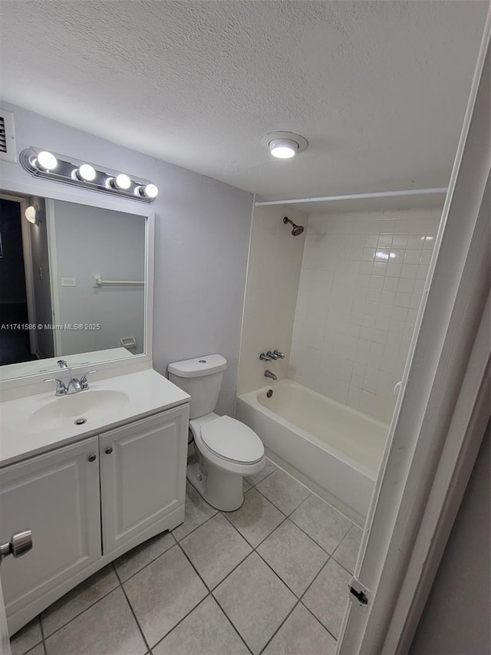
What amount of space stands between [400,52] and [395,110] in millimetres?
268

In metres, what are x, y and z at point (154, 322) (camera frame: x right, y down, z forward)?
(-0.60, -0.03, 1.82)

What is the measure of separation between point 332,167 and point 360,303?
1.25 metres

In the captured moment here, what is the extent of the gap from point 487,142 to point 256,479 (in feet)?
7.36

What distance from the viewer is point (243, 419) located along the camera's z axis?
97.7 inches

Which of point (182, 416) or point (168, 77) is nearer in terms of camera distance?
point (168, 77)

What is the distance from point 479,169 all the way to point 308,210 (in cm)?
242

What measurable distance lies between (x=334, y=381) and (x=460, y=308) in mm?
2413

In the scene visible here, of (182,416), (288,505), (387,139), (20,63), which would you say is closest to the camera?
(20,63)

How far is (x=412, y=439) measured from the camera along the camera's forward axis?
39cm

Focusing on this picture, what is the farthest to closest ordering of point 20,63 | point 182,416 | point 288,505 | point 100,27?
point 288,505 > point 182,416 > point 20,63 > point 100,27

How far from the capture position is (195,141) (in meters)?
1.33

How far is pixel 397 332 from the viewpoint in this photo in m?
2.22

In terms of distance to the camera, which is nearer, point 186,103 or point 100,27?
point 100,27

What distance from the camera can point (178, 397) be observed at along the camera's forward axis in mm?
1486

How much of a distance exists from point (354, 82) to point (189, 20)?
1.63 ft

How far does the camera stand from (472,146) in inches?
12.6

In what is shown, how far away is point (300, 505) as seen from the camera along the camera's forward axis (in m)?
1.89

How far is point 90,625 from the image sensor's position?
1189 mm

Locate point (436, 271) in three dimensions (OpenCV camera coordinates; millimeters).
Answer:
(250, -74, 361)

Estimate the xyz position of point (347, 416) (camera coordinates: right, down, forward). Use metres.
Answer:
(0.92, 0.80, 2.48)

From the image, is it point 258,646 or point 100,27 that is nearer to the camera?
point 100,27

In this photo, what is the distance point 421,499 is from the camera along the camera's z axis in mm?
393
